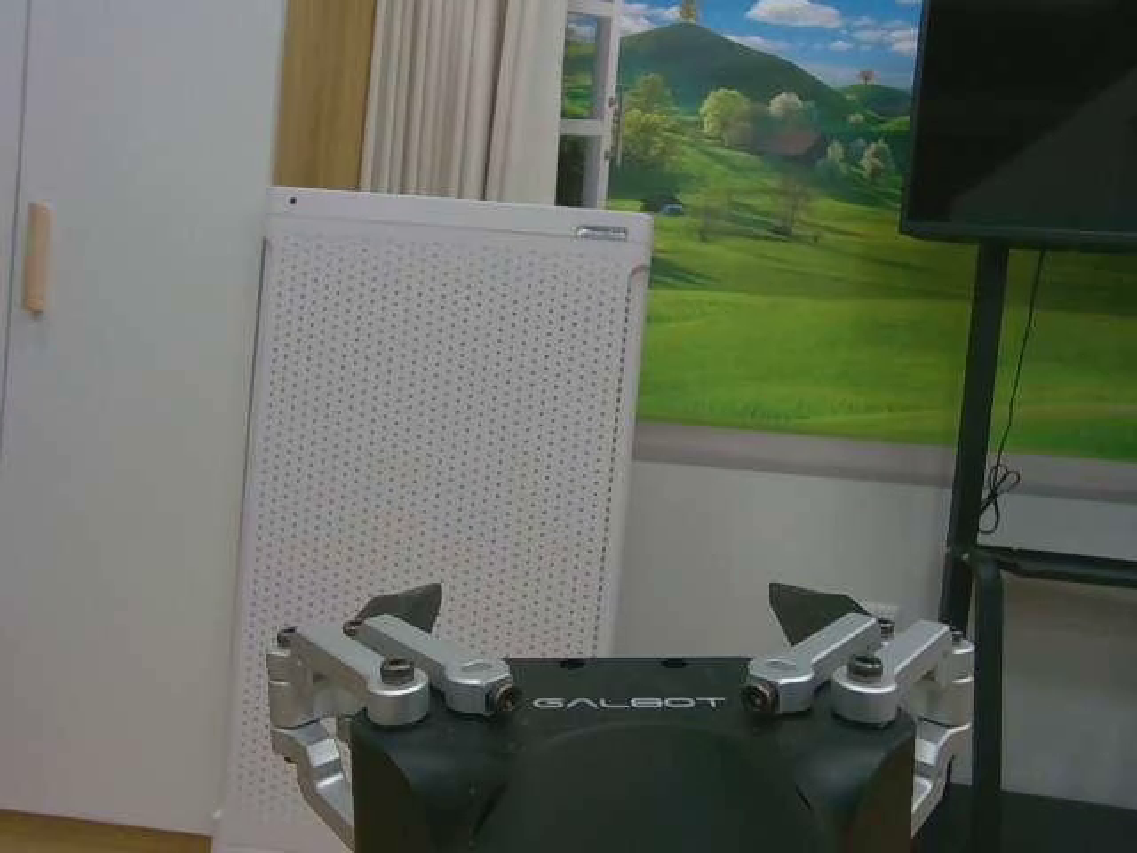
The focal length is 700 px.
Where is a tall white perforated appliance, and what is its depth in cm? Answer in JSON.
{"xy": [448, 345], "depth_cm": 97.8}
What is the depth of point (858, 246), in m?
1.44
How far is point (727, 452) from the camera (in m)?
1.48
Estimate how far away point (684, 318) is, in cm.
147.3
